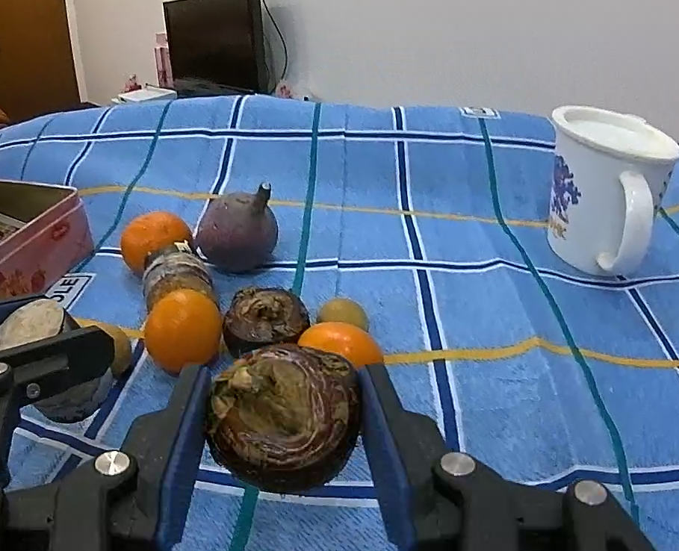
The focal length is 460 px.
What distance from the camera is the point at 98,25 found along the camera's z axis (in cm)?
292.2

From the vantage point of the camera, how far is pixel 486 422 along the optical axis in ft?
0.606

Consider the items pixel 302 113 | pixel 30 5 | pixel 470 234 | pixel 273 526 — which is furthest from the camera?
pixel 30 5

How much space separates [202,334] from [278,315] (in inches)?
1.43

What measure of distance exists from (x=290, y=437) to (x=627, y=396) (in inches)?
7.14

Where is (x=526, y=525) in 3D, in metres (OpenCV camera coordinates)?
(0.035, 0.045, 0.069)

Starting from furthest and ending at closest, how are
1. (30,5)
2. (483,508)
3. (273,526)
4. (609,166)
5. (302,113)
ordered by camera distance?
(30,5), (302,113), (609,166), (273,526), (483,508)

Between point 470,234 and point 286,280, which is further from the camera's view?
point 470,234

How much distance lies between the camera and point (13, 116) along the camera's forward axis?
3.280 m

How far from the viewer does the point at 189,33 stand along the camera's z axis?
1895 mm

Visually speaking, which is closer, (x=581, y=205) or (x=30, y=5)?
(x=581, y=205)

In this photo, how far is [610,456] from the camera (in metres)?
0.160

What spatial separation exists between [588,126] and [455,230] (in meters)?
0.126

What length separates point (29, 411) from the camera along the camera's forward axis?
17.8 cm

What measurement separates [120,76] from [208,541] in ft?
11.889

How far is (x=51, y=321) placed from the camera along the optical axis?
0.140 meters

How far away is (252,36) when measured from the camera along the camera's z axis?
1.638 metres

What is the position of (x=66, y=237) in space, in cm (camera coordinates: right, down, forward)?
(-18.7, -2.5, 27.7)

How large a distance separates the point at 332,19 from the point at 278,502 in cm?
168.1

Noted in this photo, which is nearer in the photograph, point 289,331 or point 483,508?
point 483,508

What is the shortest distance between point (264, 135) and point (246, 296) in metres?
0.219

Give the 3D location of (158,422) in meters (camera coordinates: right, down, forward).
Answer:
(-0.038, 0.032, 0.090)

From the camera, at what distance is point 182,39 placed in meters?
1.937
